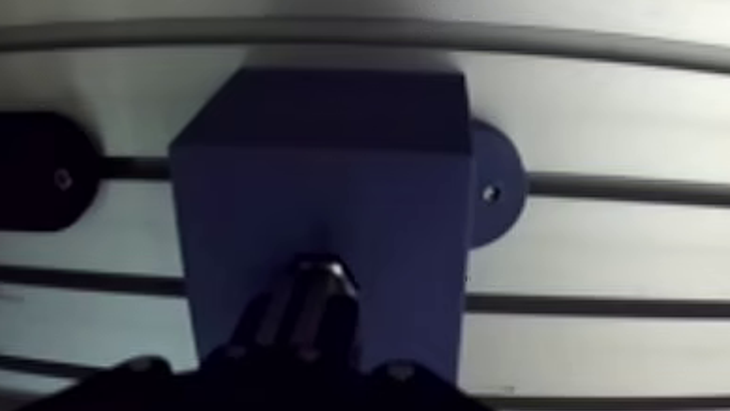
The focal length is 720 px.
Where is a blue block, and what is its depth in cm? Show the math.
Pixel: (319, 158)
Opposite edges: (177, 213), (470, 227)
Size in the image = √((470 - 177)² + (227 - 213)²) = 293 px
Actual size ≈ 7.3 cm
Distance from the camera = focal length · actual size / size in the image = 720 · 7.3 / 293 = 17.9 cm
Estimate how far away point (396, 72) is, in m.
0.224
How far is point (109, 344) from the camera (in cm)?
28.2
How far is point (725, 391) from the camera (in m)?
0.292
